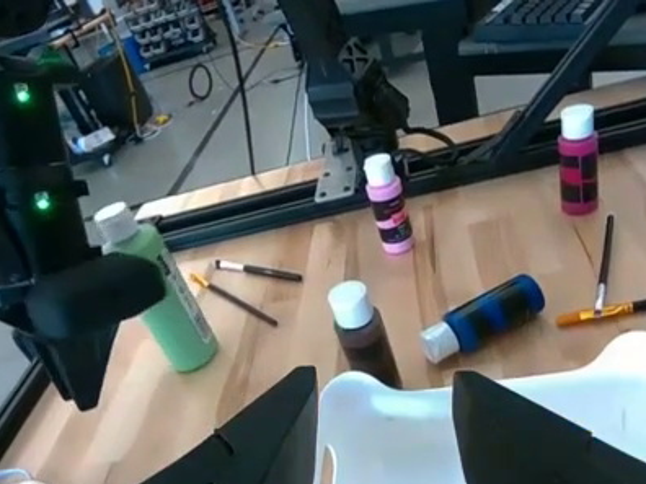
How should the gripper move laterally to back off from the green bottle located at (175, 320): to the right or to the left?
Right.
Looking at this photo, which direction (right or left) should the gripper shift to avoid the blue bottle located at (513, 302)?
Left.
